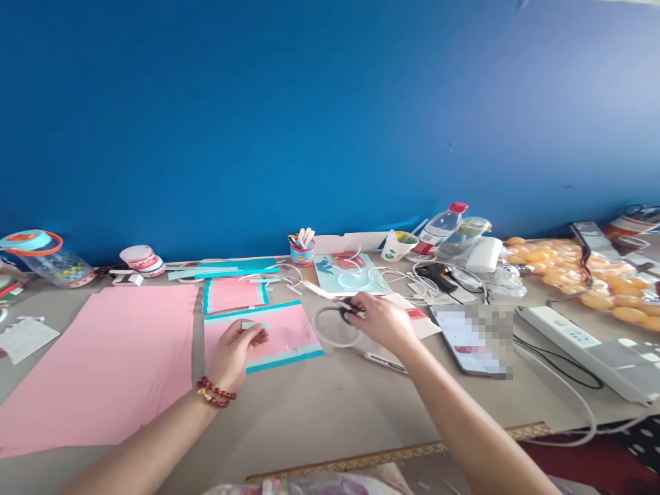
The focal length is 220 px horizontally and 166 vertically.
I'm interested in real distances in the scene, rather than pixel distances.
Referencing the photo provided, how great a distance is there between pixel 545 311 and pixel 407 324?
40.0cm

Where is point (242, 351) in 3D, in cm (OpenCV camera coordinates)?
(-13.1, 20.9, 30.6)

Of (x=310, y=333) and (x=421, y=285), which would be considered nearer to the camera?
(x=310, y=333)

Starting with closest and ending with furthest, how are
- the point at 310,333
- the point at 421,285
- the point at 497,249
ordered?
the point at 310,333 → the point at 421,285 → the point at 497,249

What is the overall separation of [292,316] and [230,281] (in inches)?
7.36

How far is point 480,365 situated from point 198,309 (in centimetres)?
54.6

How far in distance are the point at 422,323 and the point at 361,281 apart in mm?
162

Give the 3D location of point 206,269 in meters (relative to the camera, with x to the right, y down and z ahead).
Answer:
(-0.319, 0.077, 0.501)

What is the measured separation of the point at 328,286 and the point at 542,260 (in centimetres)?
59.0

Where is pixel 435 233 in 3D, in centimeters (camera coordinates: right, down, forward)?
(25.6, -4.9, 62.5)

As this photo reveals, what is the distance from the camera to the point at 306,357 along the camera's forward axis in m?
0.395

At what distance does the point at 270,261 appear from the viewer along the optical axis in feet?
1.921

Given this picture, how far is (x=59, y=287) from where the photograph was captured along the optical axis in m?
0.368

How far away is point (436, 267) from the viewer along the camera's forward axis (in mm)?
654

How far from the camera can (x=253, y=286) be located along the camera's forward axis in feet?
1.615

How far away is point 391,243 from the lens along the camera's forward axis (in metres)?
0.631

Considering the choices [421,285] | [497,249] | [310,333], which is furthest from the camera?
[497,249]

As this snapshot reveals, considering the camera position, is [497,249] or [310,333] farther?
[497,249]

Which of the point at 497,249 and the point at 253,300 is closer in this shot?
the point at 253,300

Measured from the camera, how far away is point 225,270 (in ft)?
1.686

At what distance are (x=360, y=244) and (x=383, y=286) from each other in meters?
0.162

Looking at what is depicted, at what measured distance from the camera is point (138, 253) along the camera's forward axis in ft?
1.341

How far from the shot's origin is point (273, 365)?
0.369m
